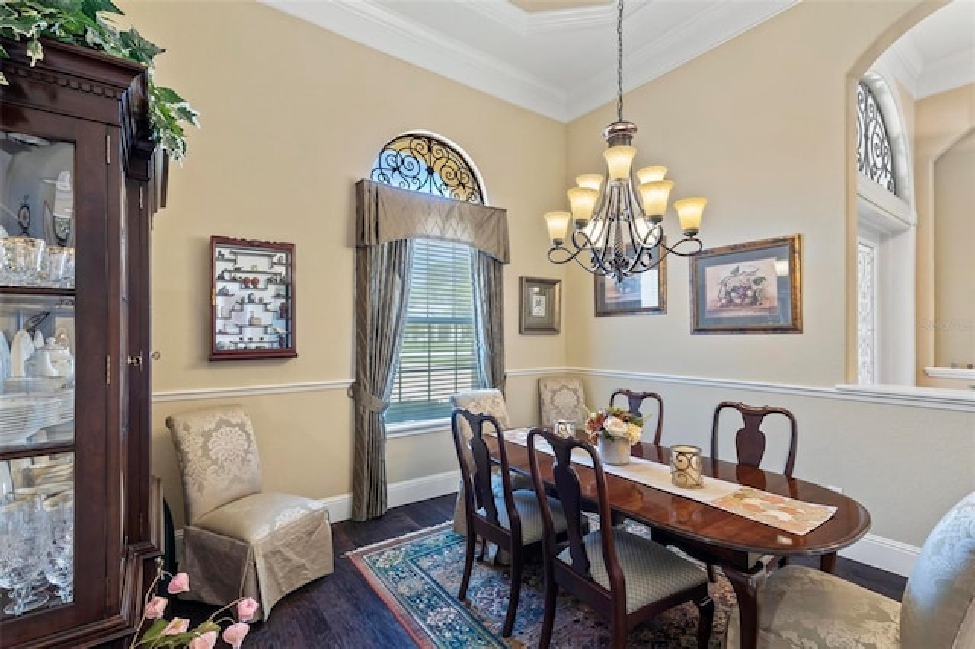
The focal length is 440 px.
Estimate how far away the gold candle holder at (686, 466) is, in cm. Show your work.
Edges: (686, 444), (686, 488)
Real size ~ 19.3 cm
Apparent size = 488 - 444 = 44 px
Distance = focal length * real size / apparent size = 440 * 19.3 / 44 = 193.0 cm
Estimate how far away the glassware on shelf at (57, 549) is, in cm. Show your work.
Edges: (64, 495), (63, 604)
Real size ~ 25.6 cm
Apparent size = sqrt((64 - 63)**2 + (604 - 495)**2) = 109 px
Distance = focal length * real size / apparent size = 440 * 25.6 / 109 = 103.3 cm
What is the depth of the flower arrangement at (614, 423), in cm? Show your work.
Edges: (585, 421), (642, 429)
Real size ~ 29.8 cm
Apparent size = sqrt((642 - 585)**2 + (429 - 421)**2) = 58 px
Distance = focal length * real size / apparent size = 440 * 29.8 / 58 = 226.1 cm
